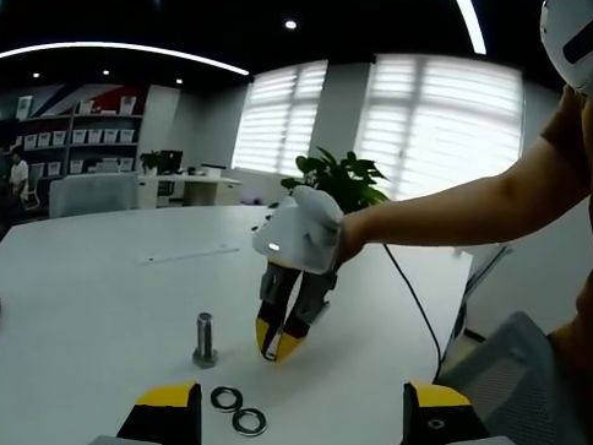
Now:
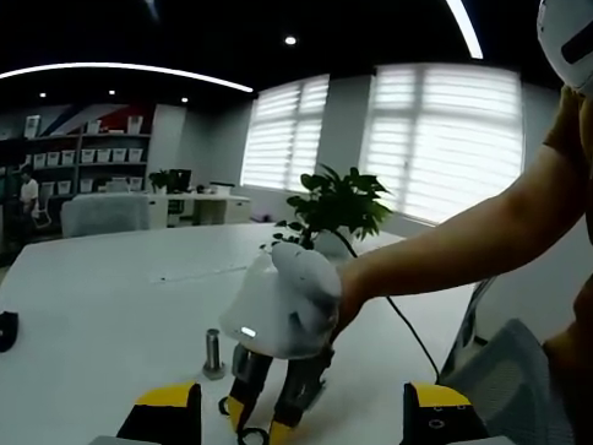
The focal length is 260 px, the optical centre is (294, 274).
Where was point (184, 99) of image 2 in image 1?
[179, 81]
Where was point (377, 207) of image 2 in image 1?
[373, 193]
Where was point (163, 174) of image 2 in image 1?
[154, 155]
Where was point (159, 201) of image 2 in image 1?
[149, 182]
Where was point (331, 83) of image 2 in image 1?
[329, 69]
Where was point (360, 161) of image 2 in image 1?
[355, 147]
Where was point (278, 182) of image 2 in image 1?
[270, 165]
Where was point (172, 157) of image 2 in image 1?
[163, 138]
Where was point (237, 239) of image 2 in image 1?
[228, 220]
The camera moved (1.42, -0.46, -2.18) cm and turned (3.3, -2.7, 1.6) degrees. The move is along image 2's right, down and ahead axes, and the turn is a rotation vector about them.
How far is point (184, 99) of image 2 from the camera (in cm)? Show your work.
In image 1: (179, 81)
Lens distortion: too large to triangulate
Depth by eye ≈ 408.3 cm
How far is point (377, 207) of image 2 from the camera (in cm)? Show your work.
In image 1: (373, 193)
Lens distortion: too large to triangulate
Depth by eye ≈ 99.6 cm
